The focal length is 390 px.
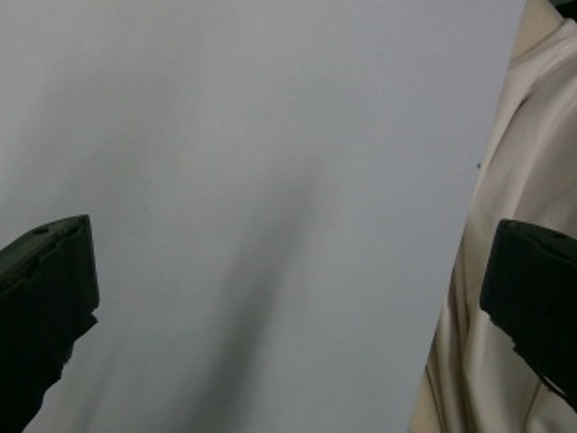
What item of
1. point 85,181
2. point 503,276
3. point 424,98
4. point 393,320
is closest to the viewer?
point 503,276

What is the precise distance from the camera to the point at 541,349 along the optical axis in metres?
0.080

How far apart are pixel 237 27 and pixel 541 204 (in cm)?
19.4

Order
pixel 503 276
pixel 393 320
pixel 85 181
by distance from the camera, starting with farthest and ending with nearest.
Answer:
pixel 393 320 → pixel 85 181 → pixel 503 276

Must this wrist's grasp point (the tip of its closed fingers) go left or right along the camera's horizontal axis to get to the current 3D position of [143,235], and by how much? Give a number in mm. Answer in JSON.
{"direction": "left", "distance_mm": 64}

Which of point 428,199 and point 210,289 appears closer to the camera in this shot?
point 210,289

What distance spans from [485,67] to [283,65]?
0.115 metres

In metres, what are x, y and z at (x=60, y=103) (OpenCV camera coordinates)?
(-0.105, -0.052, 0.171)

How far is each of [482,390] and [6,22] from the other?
0.996 feet

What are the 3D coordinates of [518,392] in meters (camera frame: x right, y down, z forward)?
(0.120, 0.093, 0.216)

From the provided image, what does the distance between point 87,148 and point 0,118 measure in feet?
0.132

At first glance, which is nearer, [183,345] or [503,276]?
[503,276]

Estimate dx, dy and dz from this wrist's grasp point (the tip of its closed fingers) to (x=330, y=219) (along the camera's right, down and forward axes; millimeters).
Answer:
(21, -6, 79)

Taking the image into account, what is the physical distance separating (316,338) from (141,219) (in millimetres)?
97

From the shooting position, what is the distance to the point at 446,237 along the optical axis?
0.206m

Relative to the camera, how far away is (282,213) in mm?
188

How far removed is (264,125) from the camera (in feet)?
0.630

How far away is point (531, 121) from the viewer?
255mm

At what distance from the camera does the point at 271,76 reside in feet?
0.645

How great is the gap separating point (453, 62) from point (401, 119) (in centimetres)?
4.8

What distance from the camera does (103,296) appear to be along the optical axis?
164 millimetres

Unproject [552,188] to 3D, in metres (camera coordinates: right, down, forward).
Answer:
(0.148, -0.016, 0.233)

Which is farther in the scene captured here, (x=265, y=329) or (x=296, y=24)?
(x=296, y=24)

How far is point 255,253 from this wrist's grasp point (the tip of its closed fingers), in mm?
70

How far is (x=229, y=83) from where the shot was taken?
191 millimetres

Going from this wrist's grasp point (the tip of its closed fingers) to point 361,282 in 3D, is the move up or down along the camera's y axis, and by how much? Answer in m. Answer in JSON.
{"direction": "down", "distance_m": 0.024}

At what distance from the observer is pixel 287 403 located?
6.93 inches
